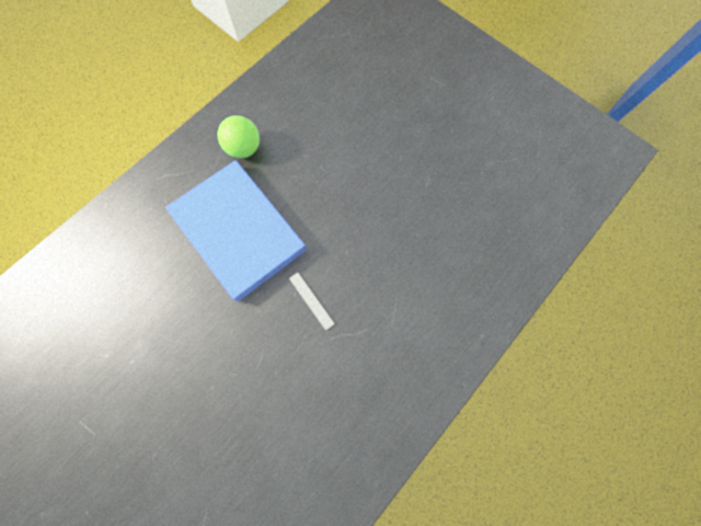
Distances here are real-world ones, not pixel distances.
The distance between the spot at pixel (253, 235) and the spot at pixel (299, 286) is 0.09 metres.
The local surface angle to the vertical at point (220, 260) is 90°.
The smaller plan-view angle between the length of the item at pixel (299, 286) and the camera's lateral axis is 54°.
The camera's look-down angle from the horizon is 75°.
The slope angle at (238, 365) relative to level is 0°.
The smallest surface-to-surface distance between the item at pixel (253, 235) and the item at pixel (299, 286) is 0.02 metres.
